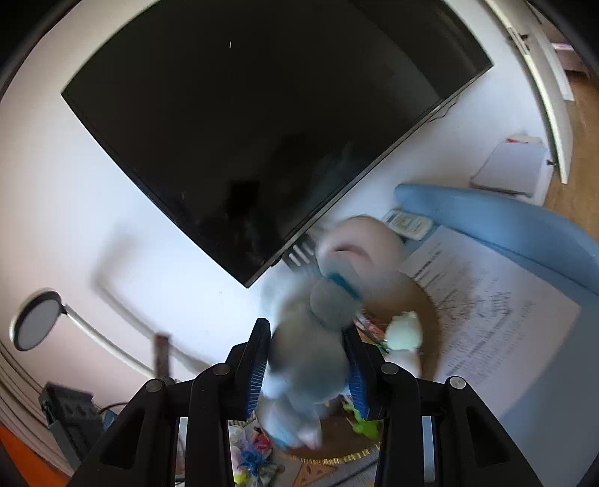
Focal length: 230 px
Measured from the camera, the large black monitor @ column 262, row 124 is 29.3cm away.
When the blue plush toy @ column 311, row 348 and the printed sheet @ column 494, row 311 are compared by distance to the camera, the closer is the blue plush toy.
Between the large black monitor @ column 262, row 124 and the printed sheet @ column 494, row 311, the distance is 40.9cm.
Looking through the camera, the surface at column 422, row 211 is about 40.1cm away.
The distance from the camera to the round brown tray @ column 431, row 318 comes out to 22.1cm.
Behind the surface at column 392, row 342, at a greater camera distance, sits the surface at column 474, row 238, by 6.4cm.
